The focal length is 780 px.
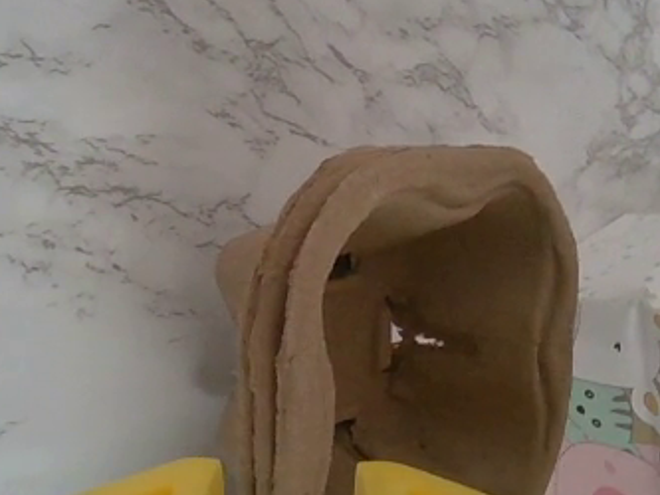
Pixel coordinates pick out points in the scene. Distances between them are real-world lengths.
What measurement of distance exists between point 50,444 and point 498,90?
214 millimetres

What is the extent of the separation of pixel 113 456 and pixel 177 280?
49 mm

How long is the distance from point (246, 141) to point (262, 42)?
0.096 feet

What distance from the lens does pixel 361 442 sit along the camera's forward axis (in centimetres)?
21.7

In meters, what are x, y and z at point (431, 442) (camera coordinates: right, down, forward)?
(0.028, 0.055, 0.221)

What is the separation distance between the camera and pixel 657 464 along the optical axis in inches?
11.71

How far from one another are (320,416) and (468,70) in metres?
0.186

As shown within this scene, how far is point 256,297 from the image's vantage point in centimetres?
14.8

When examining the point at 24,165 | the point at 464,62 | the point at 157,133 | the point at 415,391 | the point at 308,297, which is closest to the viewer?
the point at 308,297

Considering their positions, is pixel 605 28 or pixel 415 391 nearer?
pixel 415 391

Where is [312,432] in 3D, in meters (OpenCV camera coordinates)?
(-0.003, 0.035, 0.146)

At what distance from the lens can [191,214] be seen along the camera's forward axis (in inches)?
8.30

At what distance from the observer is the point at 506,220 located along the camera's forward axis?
199mm

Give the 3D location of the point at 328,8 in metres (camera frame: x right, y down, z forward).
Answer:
(-0.001, -0.074, 0.242)

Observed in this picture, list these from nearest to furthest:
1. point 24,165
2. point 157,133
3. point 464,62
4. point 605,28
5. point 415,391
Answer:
point 24,165 < point 157,133 < point 415,391 < point 464,62 < point 605,28

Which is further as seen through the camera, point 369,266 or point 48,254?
point 369,266

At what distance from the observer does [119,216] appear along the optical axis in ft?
0.641

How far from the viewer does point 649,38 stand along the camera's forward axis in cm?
40.1

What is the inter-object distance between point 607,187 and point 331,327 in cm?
22.3

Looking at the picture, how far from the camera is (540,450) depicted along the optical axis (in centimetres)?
20.9

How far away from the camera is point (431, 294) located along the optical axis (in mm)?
216

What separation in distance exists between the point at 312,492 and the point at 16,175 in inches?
3.85

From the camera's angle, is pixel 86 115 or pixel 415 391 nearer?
pixel 86 115
